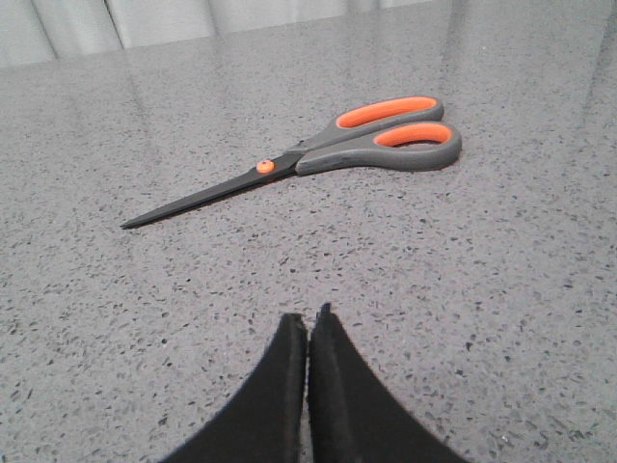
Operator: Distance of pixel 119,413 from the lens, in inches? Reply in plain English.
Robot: Looking through the camera, pixel 119,413 is about 6.2in away.
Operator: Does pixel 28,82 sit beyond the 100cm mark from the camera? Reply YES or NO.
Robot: NO
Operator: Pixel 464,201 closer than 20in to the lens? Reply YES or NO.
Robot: YES
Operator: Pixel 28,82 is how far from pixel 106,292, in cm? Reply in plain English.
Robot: The straight-line distance between pixel 106,292 and pixel 28,82 is 35.2cm.
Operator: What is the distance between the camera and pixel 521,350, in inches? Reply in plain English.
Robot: Along the camera's viewing axis, pixel 521,350 is 6.4in out.
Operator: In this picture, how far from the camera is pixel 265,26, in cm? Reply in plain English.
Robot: The estimated depth of pixel 265,26 from the camera is 54.9cm.
